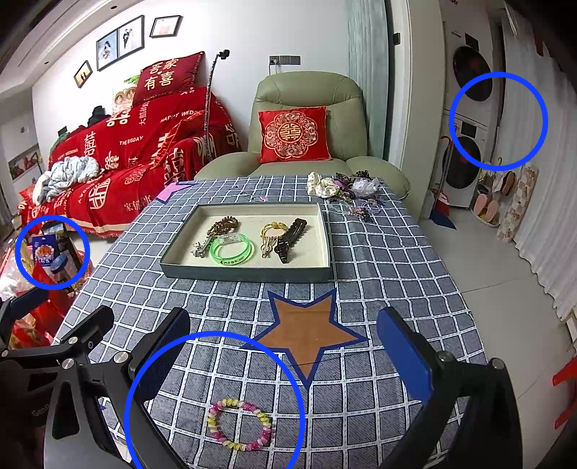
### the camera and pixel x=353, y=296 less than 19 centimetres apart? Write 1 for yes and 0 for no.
0

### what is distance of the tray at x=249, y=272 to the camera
It's roughly 34.0 centimetres from the lens.

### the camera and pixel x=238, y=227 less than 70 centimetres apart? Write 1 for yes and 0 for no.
1

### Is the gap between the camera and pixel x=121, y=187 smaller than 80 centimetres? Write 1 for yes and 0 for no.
0

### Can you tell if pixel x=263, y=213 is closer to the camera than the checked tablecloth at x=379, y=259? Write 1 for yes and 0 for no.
0

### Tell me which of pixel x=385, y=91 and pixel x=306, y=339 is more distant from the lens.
It would be pixel x=385, y=91.

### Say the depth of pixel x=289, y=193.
60.4 centimetres from the camera.

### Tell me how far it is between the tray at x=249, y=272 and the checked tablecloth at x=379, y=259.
Somewhere around 23.6 centimetres.

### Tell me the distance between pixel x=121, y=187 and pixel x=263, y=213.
They're about 123.1 centimetres apart.

